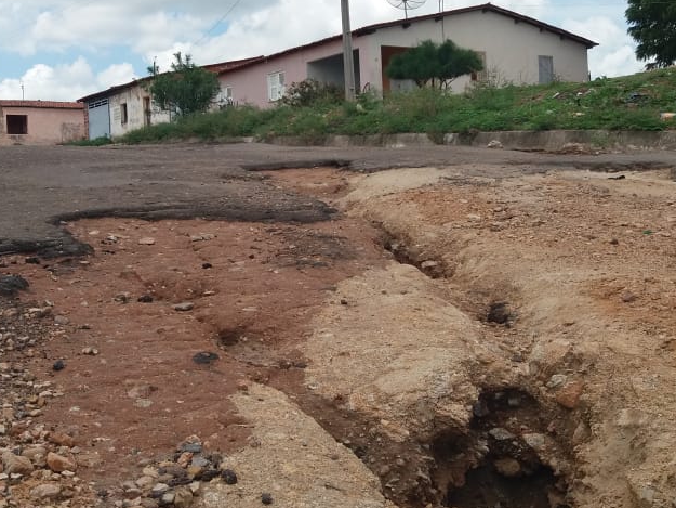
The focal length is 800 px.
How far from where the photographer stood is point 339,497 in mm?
2632

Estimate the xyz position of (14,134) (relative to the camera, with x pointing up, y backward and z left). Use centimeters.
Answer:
(562, -3669, 1533)

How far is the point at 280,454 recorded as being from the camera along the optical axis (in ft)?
9.18

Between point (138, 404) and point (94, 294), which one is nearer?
point (138, 404)

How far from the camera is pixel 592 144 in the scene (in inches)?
418

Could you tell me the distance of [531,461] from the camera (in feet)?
11.2

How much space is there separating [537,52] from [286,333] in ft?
74.9

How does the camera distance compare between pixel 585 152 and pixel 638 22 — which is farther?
pixel 638 22

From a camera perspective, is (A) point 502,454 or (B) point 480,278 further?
(B) point 480,278

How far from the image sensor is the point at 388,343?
372 centimetres

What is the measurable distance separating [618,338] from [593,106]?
8910mm

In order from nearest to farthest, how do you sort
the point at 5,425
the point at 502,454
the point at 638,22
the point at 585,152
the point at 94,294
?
the point at 5,425 < the point at 502,454 < the point at 94,294 < the point at 585,152 < the point at 638,22

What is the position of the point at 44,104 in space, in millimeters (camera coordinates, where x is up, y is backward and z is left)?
(7260, -37752, 14280)

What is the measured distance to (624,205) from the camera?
556 centimetres

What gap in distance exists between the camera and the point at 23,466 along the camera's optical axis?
8.36ft

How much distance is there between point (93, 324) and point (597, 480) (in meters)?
2.26

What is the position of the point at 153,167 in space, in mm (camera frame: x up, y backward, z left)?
(935, -8525, 2003)

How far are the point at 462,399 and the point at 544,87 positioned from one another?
37.3ft

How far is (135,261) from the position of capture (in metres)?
4.68

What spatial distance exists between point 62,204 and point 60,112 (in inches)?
1379

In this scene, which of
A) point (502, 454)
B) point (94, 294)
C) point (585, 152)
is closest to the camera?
point (502, 454)

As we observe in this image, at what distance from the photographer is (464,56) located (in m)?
19.8

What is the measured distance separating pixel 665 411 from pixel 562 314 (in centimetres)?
93
